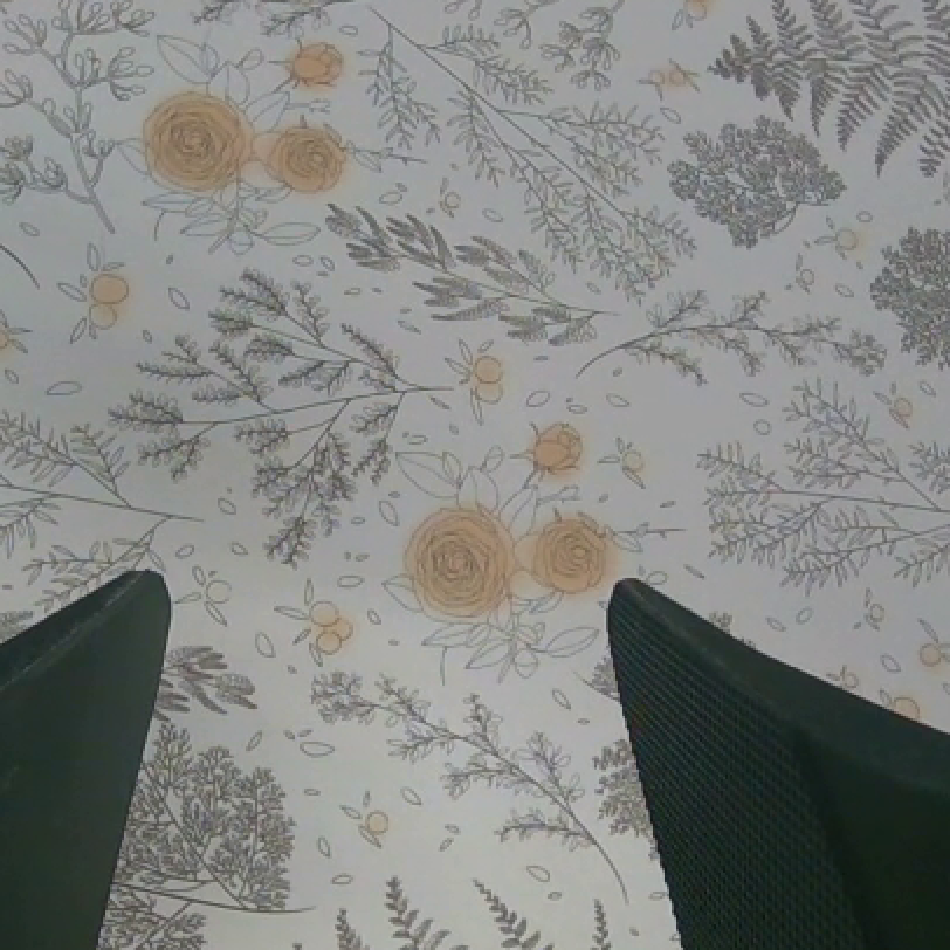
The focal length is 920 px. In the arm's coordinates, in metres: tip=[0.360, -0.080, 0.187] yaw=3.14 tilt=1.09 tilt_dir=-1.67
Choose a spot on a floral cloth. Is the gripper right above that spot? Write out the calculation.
Floral cloth: at (398, 281)
Going straight down, the gripper lands at: (298, 638)
Offset right in the image ≈ 0.034 m
Offset up in the image ≈ 0.130 m
Image right, in the arm's axes = (cos(yaw), sin(yaw)) = (cos(3.14), sin(3.14)) = (-1.000, 0.002)
Image up, in the arm's axes = (-sin(yaw), cos(yaw)) = (-0.002, -1.000)
Move = offset right × image right + offset up × image up = 0.034 × (-1.000, 0.002) + 0.130 × (-0.002, -1.000) = (-0.034, -0.130) m
Goal = tip + move = (0.360, -0.080) + (-0.034, -0.130) = (0.326, -0.210) m
Distance to move = √((-0.034)² + (-0.130)²) = 0.134 m
Lined up (within 0.02 m)? 0.134 ≥ 0.02, so no
